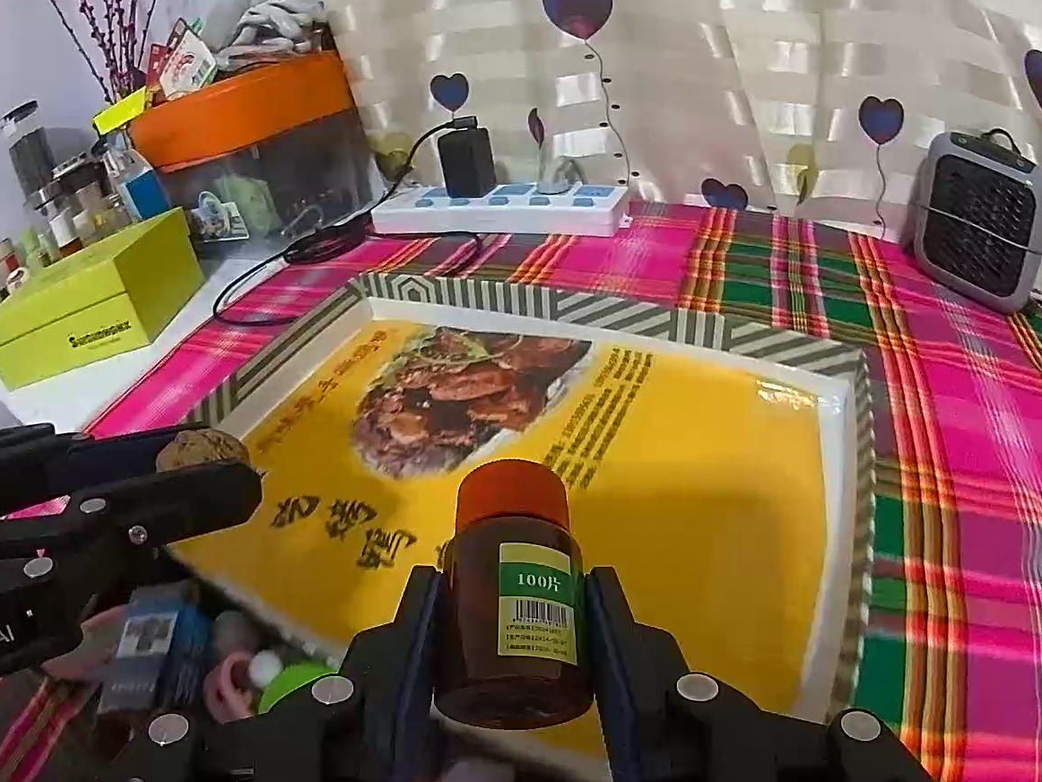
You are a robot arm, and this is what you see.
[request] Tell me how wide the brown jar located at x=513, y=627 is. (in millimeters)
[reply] 26 millimeters
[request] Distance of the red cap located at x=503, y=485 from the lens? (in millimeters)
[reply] 123 millimeters
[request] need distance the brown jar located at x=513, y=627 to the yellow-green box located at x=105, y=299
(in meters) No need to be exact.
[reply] 0.52 meters
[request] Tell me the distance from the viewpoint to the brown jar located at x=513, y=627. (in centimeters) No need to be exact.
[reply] 10 centimeters
